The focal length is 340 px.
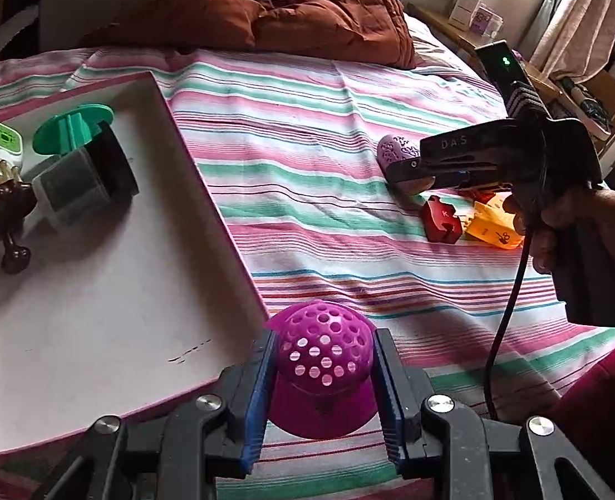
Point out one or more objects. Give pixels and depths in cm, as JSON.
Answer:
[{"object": "white tray", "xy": [74, 304], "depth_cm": 17.0}, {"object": "green disc", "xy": [72, 129], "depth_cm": 20.6}, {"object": "magenta perforated dome", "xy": [320, 388], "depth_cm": 9.5}, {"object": "brown quilt", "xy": [314, 9], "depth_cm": 42.2}]

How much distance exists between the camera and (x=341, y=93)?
0.405m

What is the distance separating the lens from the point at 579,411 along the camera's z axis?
0.164 meters

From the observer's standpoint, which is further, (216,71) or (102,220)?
(216,71)

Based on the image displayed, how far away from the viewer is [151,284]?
191 mm

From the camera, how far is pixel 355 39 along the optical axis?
0.456 metres

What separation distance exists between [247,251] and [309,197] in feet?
0.252

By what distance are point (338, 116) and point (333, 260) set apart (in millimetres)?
207

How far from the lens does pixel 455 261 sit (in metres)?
0.272

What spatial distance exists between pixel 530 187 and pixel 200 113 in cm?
29.5

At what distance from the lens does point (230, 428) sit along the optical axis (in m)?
0.071

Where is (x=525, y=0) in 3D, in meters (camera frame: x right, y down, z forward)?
(1.074, -1.254, 1.106)

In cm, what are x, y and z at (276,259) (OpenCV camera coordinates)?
(-2.0, 0.6, 22.0)

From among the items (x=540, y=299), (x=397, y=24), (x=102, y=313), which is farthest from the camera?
(x=397, y=24)

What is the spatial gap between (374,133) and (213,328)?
11.23 inches

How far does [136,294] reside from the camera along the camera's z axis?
0.185m

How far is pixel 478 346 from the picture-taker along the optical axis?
213 millimetres

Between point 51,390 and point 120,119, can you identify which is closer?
point 51,390
